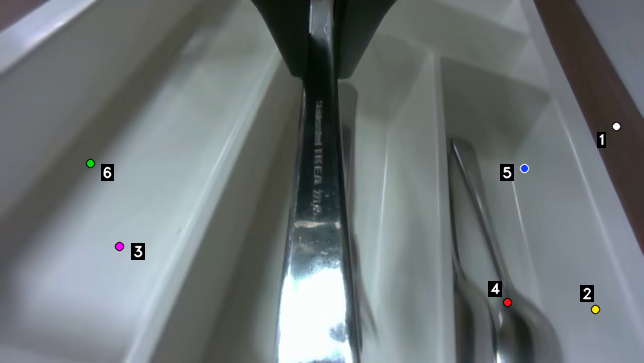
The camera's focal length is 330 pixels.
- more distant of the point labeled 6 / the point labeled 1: The point labeled 1
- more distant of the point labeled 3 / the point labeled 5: The point labeled 5
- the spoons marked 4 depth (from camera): 18.6 centimeters
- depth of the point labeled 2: 17.3 centimeters
